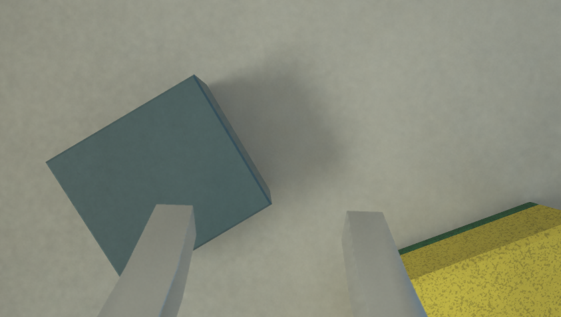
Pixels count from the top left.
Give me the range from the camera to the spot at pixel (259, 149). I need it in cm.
roughly 19.6 centimeters

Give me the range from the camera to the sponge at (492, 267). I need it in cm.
roughly 16.6 centimeters

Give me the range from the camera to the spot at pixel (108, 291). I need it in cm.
roughly 19.7 centimeters

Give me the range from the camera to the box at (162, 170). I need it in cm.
roughly 15.6 centimeters

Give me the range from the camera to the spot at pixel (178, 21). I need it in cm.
roughly 19.0 centimeters

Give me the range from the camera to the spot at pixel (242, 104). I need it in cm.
roughly 19.4 centimeters

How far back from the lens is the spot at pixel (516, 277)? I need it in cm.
roughly 16.7 centimeters

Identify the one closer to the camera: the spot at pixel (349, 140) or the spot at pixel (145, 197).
the spot at pixel (145, 197)

